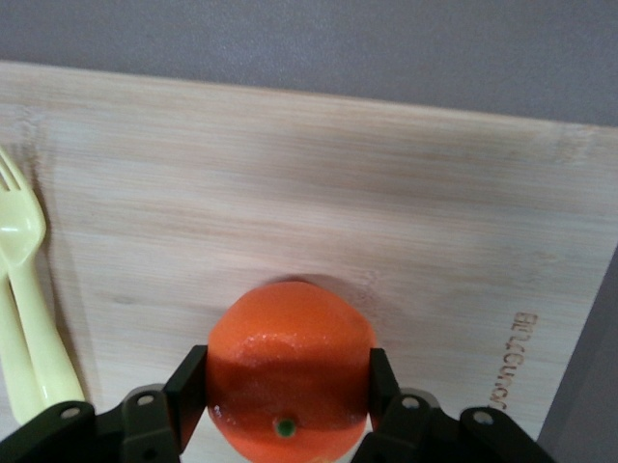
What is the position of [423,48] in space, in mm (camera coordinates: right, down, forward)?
(46, -77, 154)

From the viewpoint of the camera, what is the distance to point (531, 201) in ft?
0.511

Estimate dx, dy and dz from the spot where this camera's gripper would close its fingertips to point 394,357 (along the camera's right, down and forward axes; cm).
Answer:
(5.1, -0.1, 2.2)

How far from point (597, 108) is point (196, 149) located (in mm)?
170

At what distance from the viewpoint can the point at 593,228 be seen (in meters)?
0.157

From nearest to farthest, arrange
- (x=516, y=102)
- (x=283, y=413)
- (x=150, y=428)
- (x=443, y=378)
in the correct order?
(x=150, y=428)
(x=283, y=413)
(x=516, y=102)
(x=443, y=378)

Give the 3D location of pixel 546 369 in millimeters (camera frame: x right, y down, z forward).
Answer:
(115, 66, 182)

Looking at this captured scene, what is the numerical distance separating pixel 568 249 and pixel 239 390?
0.488ft

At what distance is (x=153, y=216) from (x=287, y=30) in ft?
0.331

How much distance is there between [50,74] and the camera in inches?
6.15

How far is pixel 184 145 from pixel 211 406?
0.107 metres

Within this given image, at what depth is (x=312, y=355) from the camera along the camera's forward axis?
0.135 m

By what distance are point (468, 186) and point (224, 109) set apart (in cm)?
10.7

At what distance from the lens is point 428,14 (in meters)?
0.150

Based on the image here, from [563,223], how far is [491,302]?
46 mm

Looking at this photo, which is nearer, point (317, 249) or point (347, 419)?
point (347, 419)

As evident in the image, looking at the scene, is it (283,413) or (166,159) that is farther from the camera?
(166,159)

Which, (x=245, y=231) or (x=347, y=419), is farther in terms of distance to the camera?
(x=245, y=231)

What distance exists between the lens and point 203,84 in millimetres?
153

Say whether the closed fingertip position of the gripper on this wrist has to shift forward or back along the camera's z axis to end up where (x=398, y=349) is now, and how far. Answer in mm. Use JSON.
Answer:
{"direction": "forward", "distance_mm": 20}

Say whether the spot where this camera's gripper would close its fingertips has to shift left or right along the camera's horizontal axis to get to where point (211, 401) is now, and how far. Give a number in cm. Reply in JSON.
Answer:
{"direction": "left", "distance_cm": 2.8}

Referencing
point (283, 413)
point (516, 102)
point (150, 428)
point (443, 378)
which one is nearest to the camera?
point (150, 428)

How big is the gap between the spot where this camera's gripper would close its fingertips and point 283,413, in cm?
3.1

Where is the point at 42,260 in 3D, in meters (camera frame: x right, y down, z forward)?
(-0.134, 0.013, 0.185)

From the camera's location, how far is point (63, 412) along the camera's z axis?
10.2cm

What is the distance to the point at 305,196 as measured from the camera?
0.163 metres

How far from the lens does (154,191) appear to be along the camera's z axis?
6.62 inches
